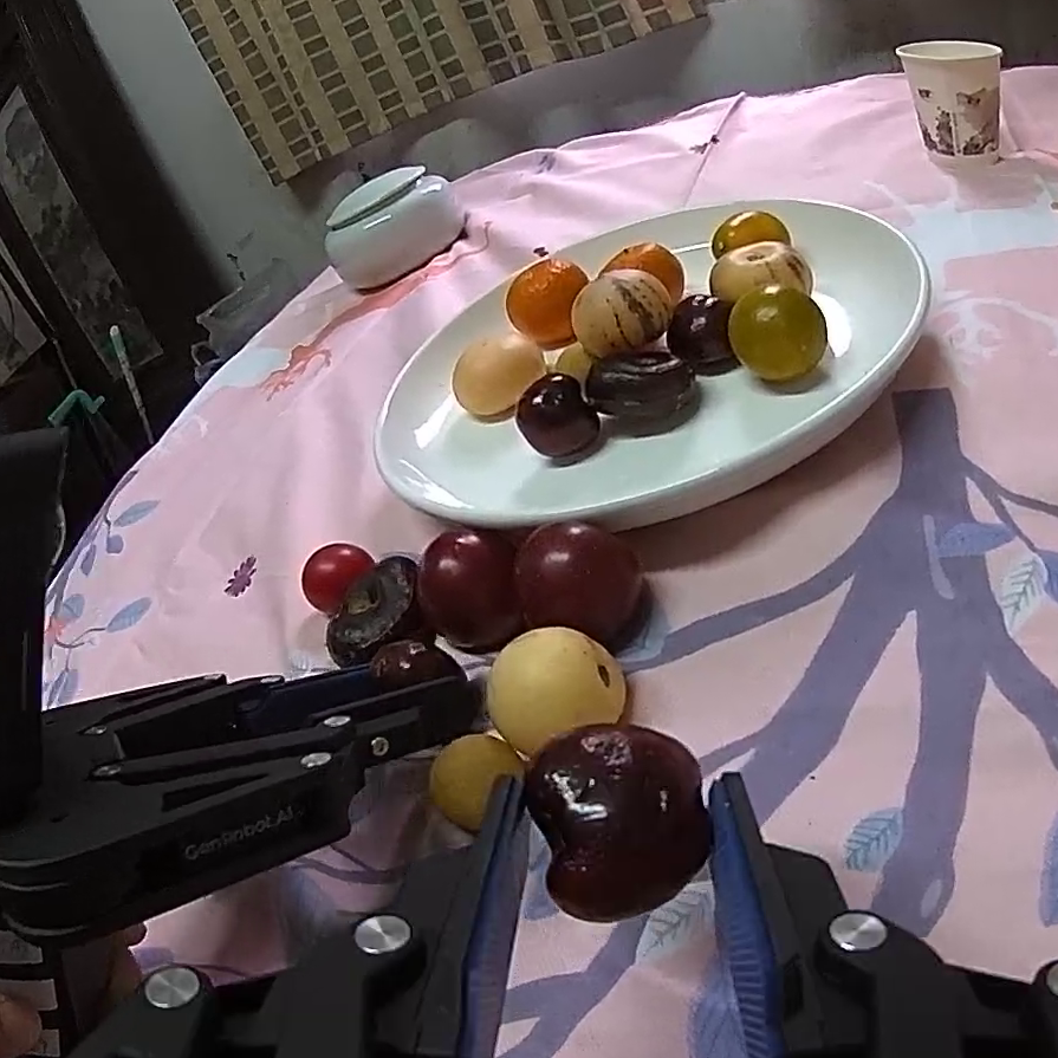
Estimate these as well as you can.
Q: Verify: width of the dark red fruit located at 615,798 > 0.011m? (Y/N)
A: Y.
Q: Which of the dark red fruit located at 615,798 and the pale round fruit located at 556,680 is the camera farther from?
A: The pale round fruit.
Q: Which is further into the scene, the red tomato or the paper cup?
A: The paper cup.
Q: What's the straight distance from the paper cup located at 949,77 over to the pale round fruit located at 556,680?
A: 0.441m.
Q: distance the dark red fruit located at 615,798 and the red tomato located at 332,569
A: 0.207m.
